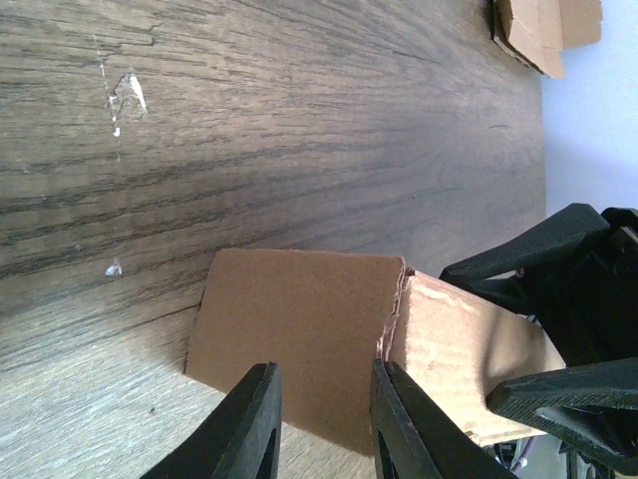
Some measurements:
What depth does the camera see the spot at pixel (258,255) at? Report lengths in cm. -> It's roughly 14.7 centimeters from the lens.
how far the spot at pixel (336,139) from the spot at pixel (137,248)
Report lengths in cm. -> My estimate is 12.7 centimeters.
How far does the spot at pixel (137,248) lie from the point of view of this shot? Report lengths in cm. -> 14.0 centimeters or so.
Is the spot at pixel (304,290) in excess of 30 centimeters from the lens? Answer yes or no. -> no
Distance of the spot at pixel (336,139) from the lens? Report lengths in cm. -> Maybe 22.3 centimeters.
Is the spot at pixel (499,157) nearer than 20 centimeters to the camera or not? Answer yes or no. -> no
